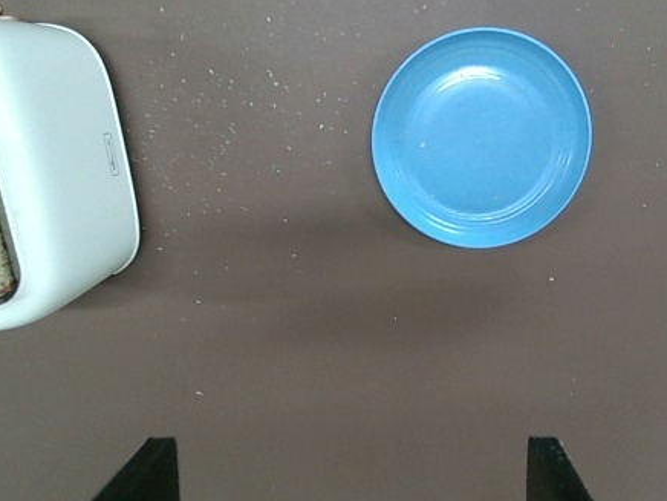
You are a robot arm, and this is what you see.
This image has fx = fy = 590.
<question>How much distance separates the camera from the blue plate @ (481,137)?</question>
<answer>~53.5 cm.</answer>
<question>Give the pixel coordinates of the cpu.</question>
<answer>No cpu visible.</answer>
